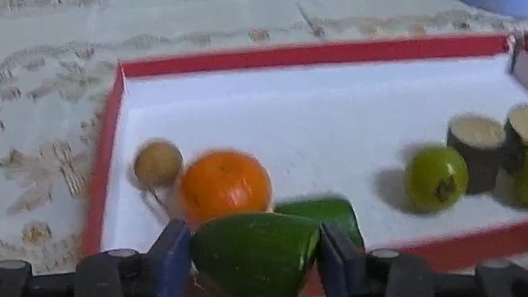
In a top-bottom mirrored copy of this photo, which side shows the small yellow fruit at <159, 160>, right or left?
left

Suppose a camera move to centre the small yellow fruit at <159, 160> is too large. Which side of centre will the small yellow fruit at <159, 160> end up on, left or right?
right

